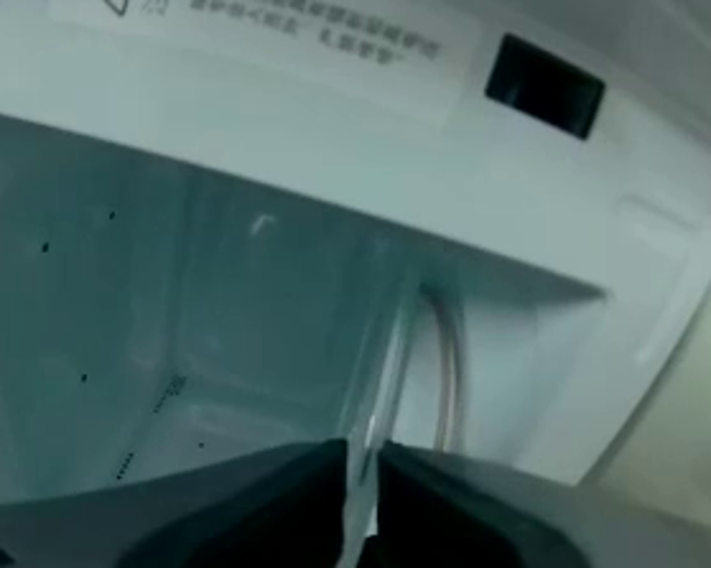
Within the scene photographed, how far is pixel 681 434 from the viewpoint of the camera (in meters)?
0.091

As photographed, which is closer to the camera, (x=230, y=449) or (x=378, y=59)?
(x=378, y=59)

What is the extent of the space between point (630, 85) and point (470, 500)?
8.9 centimetres

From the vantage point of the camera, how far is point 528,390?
0.337 feet

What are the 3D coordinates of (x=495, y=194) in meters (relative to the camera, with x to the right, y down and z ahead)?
(0.026, -0.016, 0.066)

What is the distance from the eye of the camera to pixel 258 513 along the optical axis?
7.0cm

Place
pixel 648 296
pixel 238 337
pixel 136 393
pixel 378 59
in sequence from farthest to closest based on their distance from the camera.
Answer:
pixel 238 337 > pixel 136 393 > pixel 648 296 > pixel 378 59

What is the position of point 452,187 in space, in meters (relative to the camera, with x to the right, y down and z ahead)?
(0.017, -0.017, 0.065)

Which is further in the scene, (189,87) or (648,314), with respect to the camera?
(648,314)

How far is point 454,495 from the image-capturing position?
0.077m

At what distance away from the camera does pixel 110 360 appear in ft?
0.875

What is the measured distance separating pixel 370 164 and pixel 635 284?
2.61 inches

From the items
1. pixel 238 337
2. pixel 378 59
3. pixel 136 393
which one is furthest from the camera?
pixel 238 337

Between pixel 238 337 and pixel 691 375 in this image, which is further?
pixel 238 337

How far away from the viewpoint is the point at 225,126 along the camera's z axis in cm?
5.9

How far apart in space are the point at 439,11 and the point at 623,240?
0.194 ft

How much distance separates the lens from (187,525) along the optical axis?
0.059 m

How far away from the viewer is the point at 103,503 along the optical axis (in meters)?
0.061

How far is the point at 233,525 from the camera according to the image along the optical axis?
0.063 metres

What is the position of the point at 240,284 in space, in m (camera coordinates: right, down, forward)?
(-0.102, 0.001, 0.335)

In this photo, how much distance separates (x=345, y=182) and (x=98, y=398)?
11.32 inches

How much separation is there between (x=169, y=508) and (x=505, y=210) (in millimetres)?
84

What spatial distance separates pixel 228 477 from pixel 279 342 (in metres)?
0.292
